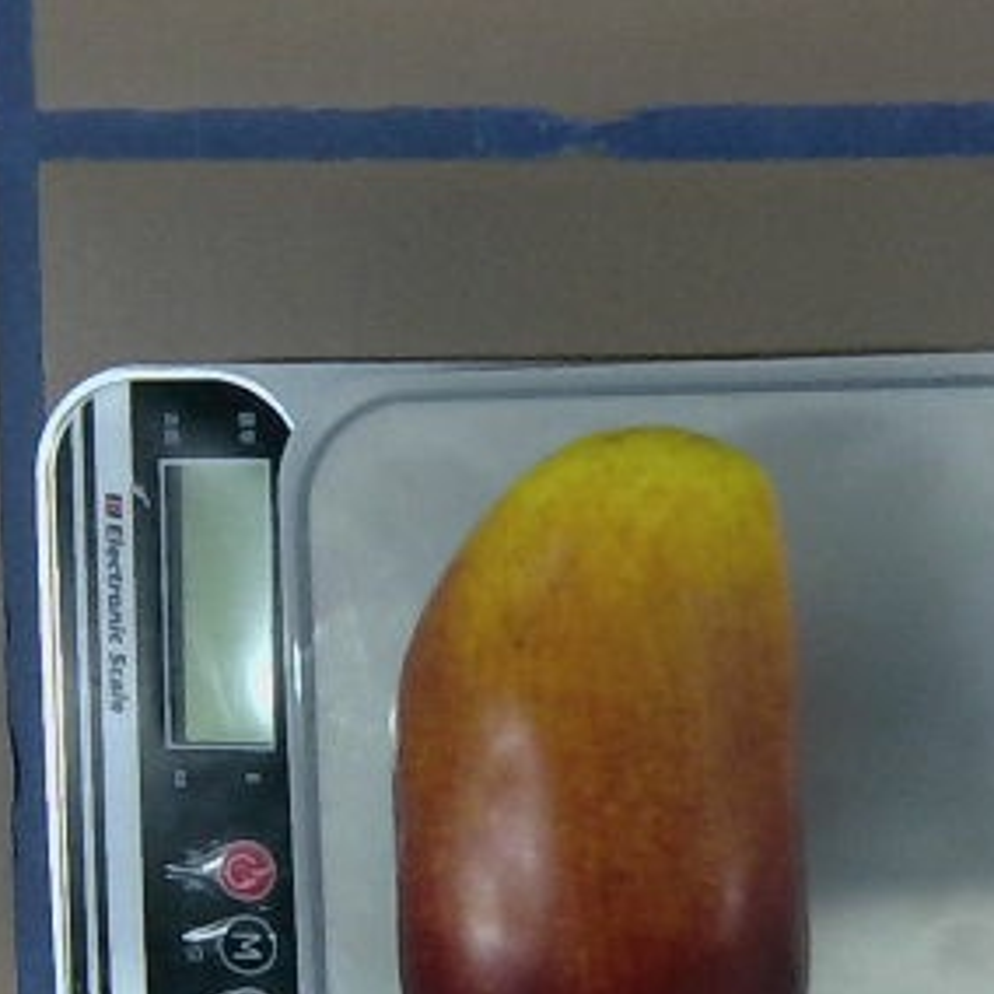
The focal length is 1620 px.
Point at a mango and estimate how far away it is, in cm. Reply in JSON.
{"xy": [600, 820], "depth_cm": 22.7}
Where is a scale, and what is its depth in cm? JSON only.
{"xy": [250, 523], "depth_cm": 30.9}
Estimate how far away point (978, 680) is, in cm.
28.6
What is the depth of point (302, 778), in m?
0.30
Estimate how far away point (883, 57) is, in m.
0.31
